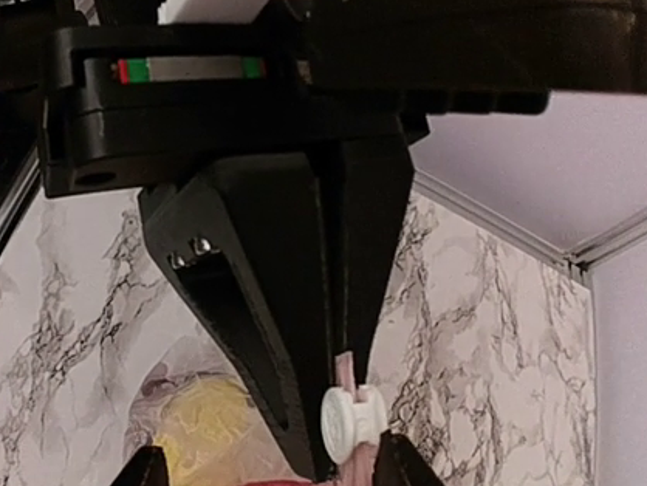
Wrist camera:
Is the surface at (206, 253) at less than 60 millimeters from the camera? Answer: Nope
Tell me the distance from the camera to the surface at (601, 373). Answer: ~677 millimeters
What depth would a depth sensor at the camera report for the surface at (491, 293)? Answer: ~618 millimeters
